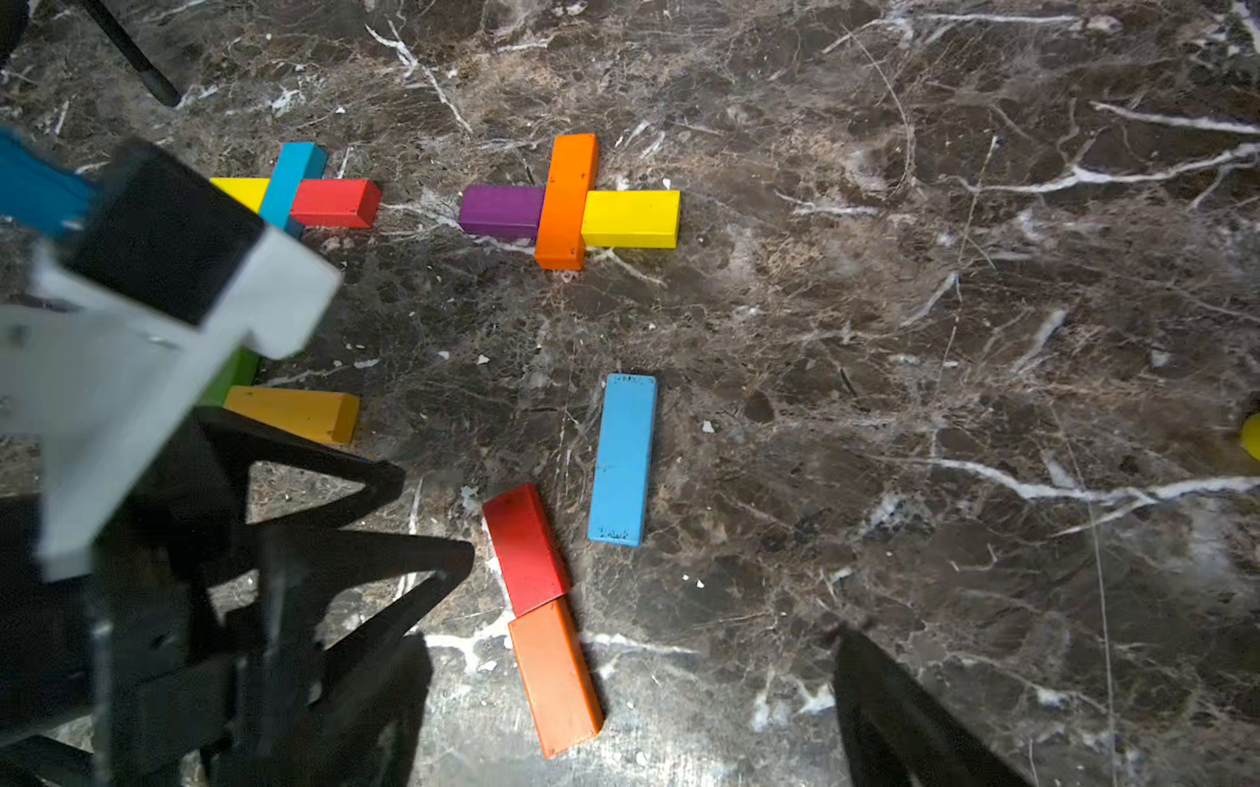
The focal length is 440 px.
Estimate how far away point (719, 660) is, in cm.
22.2
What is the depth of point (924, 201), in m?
0.261
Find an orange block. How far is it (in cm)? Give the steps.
Location: (548, 660)
Edge pixels: (524, 687), (587, 667)
Size in the image = √((587 − 524)² + (687 − 667)²) = 66 px
Real size ≈ 3.3 cm
Depth = focal length × real size ÷ size in the image = 440 × 3.3 ÷ 66 = 22.0 cm
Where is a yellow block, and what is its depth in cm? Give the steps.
Location: (632, 220)
Edge pixels: (584, 217), (679, 220)
Size in the image = √((679 − 584)² + (220 − 217)²) = 95 px
Real size ≈ 6.1 cm
Depth = focal length × real size ÷ size in the image = 440 × 6.1 ÷ 95 = 28.3 cm
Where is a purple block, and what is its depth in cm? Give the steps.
Location: (501, 211)
Edge pixels: (499, 237), (503, 186)
Size in the image = √((503 − 499)² + (237 − 186)²) = 51 px
Real size ≈ 3.3 cm
Depth = focal length × real size ÷ size in the image = 440 × 3.3 ÷ 51 = 28.5 cm
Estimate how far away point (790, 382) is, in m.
0.249
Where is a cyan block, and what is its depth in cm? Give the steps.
Location: (619, 496)
Edge pixels: (597, 456), (649, 462)
Size in the image = √((649 − 597)² + (462 − 456)²) = 52 px
Real size ≈ 2.9 cm
Depth = focal length × real size ÷ size in the image = 440 × 2.9 ÷ 52 = 24.5 cm
